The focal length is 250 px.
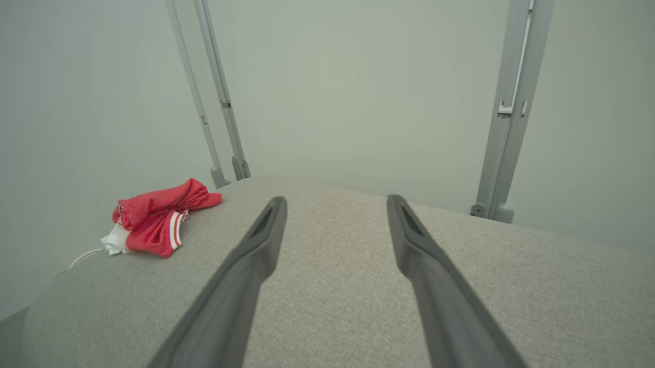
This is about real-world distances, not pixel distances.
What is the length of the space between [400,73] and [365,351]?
621 millimetres

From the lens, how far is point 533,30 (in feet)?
1.569

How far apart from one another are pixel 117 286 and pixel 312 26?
0.753 metres

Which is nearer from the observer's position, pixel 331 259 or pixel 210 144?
pixel 331 259

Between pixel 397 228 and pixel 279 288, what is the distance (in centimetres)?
25.2

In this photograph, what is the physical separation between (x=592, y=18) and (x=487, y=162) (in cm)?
32.3

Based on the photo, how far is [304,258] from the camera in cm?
34.1

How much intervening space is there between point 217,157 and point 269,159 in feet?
0.749

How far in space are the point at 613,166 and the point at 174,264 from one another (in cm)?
82.6

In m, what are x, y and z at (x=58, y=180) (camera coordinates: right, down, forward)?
(-0.757, -0.007, 0.676)

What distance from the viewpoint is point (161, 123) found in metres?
0.878

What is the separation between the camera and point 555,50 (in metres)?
0.473

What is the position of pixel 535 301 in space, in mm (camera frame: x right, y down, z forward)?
(213, 122, 253)

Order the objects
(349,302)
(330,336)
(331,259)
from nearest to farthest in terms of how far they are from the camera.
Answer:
1. (330,336)
2. (349,302)
3. (331,259)

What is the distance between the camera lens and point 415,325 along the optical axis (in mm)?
243

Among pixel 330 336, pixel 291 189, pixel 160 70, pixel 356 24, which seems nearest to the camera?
pixel 330 336

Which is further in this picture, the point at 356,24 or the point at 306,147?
the point at 306,147

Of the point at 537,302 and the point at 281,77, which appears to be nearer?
the point at 537,302

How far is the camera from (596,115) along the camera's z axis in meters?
0.473

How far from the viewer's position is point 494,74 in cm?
53.8

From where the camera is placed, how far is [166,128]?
0.892 meters

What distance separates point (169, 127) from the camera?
903 millimetres

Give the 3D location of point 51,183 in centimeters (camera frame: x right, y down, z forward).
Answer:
(-76.6, 0.0, 66.5)
